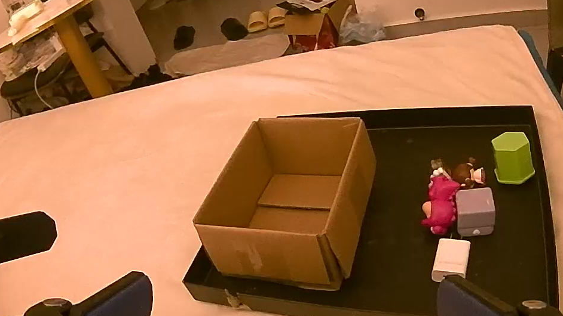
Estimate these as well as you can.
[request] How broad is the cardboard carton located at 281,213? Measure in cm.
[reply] 18.3 centimeters
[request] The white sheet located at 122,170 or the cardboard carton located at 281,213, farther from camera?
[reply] the white sheet
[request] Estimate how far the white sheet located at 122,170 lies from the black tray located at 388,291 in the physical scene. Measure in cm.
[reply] 56.3 centimeters
